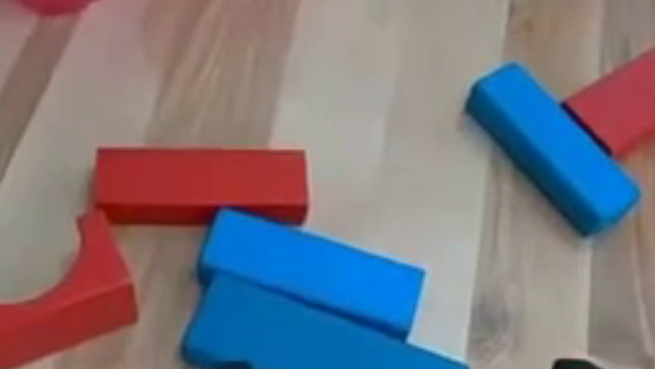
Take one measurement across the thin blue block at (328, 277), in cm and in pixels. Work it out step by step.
Actual size ~ 7.6 cm
Opposite edges: (204, 242), (420, 303)
Size in the image = sqrt((420 - 204)**2 + (303 - 242)**2) = 224 px
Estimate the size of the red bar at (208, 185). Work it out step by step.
Actual size ~ 7.6 cm
Opposite edges: (91, 185), (308, 185)
Size in the image = 308 - 91 = 217 px
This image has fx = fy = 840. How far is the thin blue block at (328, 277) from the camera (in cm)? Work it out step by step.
Depth = focal length * actual size / size in the image = 840 * 7.6 / 224 = 28.5 cm
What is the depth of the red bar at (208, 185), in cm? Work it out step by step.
Depth = focal length * actual size / size in the image = 840 * 7.6 / 217 = 29.4 cm
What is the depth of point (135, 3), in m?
0.355
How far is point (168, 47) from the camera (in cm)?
34.6
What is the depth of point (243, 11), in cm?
36.1
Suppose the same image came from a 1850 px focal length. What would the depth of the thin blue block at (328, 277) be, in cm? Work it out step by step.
Depth = focal length * actual size / size in the image = 1850 * 7.6 / 224 = 62.8 cm
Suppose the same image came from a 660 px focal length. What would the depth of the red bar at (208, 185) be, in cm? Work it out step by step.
Depth = focal length * actual size / size in the image = 660 * 7.6 / 217 = 23.1 cm
